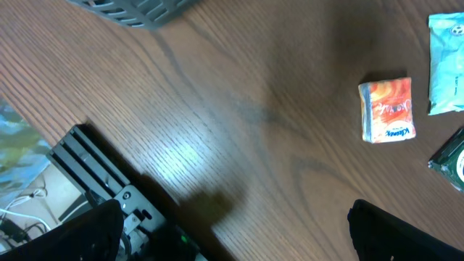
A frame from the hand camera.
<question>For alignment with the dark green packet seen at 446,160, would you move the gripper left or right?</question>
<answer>Right</answer>
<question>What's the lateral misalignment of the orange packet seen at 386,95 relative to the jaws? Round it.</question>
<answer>7 in right</answer>
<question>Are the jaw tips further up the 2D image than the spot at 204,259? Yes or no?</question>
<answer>Yes</answer>
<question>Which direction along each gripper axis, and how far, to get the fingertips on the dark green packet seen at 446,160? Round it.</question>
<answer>10 in right, 3 in down, 7 in forward</answer>
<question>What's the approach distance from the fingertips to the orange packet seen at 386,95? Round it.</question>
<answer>Approximately 7 in</answer>
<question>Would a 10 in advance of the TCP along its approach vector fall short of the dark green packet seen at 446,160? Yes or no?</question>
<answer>No</answer>
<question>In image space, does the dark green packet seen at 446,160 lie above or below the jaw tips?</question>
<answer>Above</answer>
